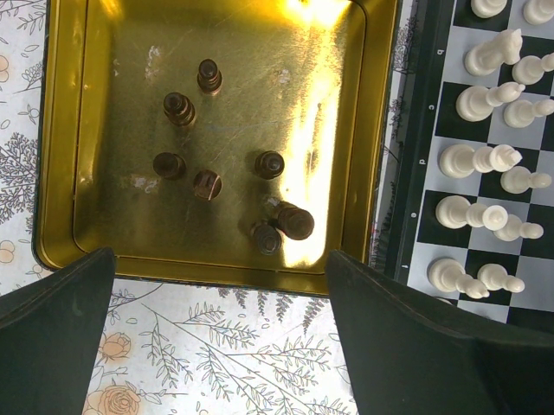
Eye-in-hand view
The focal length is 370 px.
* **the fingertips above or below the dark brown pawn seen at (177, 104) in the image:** below
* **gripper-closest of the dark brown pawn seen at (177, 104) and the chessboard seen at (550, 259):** the dark brown pawn
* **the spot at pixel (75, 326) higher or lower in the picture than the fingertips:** lower
